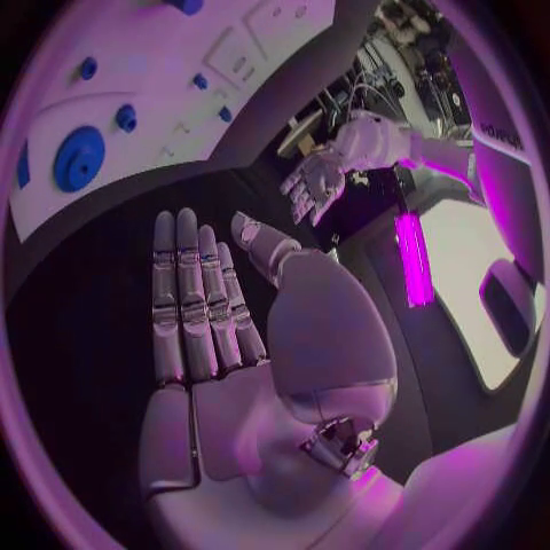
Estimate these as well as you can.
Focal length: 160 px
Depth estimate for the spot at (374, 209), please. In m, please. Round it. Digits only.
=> 2.40
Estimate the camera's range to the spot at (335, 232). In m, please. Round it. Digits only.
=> 2.82
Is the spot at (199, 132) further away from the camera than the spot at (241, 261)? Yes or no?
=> no
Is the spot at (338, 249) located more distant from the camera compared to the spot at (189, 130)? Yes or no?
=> yes
